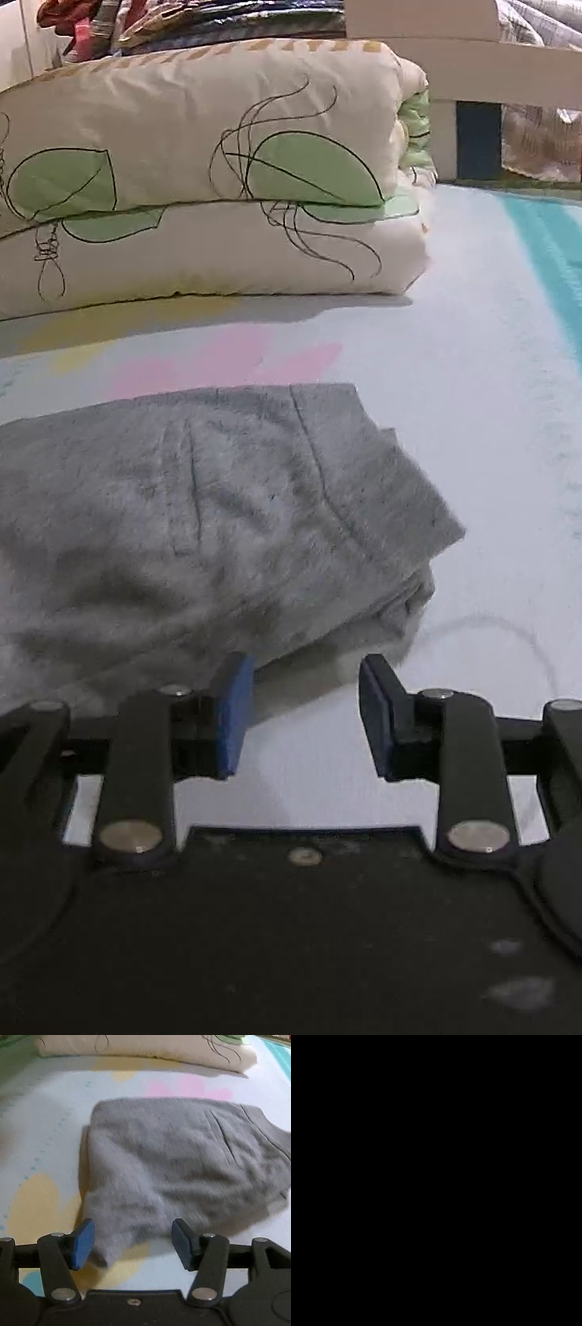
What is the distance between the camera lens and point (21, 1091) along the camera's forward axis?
1.246 ft

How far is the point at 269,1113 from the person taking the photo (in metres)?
0.352

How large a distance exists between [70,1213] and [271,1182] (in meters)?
0.186

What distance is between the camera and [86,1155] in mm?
260

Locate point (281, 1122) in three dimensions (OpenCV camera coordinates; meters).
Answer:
(0.225, -0.093, 0.337)

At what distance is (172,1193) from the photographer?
20.1 centimetres

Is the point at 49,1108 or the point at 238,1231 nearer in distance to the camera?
the point at 238,1231

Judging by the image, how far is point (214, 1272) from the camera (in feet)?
0.239

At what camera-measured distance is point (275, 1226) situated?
0.673 ft

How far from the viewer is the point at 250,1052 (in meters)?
0.470

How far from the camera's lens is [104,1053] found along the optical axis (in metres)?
0.509

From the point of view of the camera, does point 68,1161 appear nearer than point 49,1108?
Yes

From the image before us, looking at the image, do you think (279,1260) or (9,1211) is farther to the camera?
(9,1211)

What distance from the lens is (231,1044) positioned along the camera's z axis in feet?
1.533

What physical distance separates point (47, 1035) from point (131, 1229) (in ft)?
1.893

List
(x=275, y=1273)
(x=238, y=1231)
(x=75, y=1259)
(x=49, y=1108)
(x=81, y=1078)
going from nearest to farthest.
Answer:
(x=275, y=1273)
(x=75, y=1259)
(x=238, y=1231)
(x=49, y=1108)
(x=81, y=1078)

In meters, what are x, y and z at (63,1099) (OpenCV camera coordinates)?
(-0.128, -0.127, 0.346)

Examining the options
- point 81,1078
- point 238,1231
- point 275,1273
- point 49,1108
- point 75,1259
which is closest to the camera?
point 275,1273

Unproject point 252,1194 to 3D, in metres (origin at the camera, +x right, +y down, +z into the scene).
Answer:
(0.094, 0.013, 0.195)

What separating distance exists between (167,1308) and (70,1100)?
0.348 metres

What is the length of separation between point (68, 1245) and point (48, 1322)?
0.172 feet

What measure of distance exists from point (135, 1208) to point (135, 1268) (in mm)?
49

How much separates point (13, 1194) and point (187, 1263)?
0.648 ft
